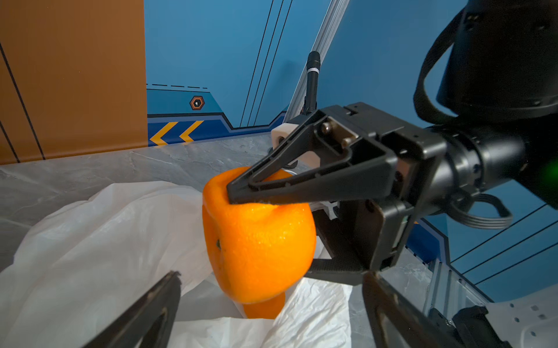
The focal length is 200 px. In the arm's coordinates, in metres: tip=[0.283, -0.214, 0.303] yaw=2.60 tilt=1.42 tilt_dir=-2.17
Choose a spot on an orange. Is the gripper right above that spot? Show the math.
Orange: pixel (260, 238)
Where the gripper would land: (268, 286)
Gap right in the image ≈ -0.010 m
Gap up in the image ≈ 0.013 m
Image right, in the arm's axes = (cos(yaw), sin(yaw)) = (cos(2.60), sin(2.60)) = (-0.857, 0.516)
Image up, in the arm's axes = (-sin(yaw), cos(yaw)) = (-0.516, -0.857)
Move = gap right × image right + gap up × image up = -0.010 × (-0.857, 0.516) + 0.013 × (-0.516, -0.857) = (0.002, -0.016) m
Goal = tip + move = (0.283, -0.214) + (0.002, -0.016) = (0.285, -0.230) m
Length of the move = √(0.002² + (-0.016)²) = 0.016 m
Lined up (within 0.02 m)? 0.016 < 0.02, so yes
